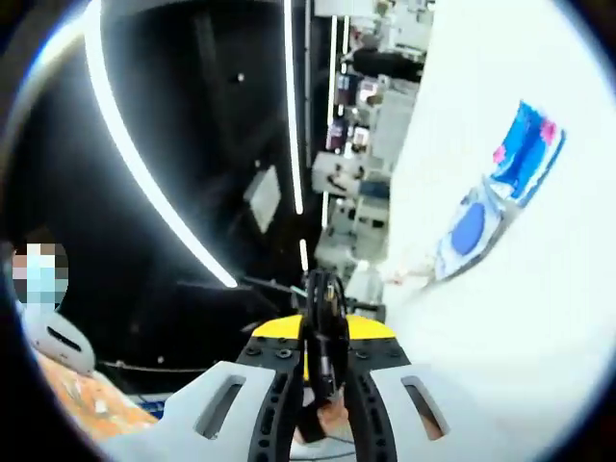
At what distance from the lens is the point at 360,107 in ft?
9.700

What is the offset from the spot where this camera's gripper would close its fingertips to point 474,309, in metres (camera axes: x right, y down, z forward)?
(0.229, 0.073, 0.097)

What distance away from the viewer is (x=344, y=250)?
5.304 metres

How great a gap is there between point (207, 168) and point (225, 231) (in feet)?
3.545

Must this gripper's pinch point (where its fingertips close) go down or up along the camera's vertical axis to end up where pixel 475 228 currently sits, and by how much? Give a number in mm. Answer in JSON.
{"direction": "up", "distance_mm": 51}

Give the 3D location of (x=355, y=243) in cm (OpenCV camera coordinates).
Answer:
(94.4, 43.8, 514.0)

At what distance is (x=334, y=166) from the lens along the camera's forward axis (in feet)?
13.739

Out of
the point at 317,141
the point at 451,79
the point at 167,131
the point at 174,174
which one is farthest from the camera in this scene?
the point at 317,141

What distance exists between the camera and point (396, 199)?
3.237 feet

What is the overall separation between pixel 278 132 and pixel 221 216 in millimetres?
1924

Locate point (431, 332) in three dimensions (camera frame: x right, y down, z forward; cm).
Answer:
(23.4, 22.2, 33.4)

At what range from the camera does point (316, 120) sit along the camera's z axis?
4648 mm

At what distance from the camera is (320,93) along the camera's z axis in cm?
450.7

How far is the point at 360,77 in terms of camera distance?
8.468 ft

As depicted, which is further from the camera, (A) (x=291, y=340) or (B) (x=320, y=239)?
(B) (x=320, y=239)

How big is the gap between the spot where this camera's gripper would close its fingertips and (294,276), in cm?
555.7

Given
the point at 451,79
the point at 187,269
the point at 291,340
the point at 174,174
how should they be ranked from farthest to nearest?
the point at 187,269 > the point at 174,174 > the point at 451,79 > the point at 291,340

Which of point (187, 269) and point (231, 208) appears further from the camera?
point (231, 208)

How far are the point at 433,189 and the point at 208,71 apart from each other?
277.4cm

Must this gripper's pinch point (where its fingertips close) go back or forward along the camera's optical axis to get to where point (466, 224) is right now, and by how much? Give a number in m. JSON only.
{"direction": "forward", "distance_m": 0.170}

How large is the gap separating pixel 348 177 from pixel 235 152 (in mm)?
2099

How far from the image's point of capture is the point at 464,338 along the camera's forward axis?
0.223 meters

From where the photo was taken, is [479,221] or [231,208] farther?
[231,208]

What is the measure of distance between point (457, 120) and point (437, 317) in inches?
17.94

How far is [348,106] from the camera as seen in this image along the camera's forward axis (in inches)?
118.57

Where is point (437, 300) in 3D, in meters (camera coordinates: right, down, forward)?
(0.251, 0.158, 0.358)

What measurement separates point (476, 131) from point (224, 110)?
291.2cm
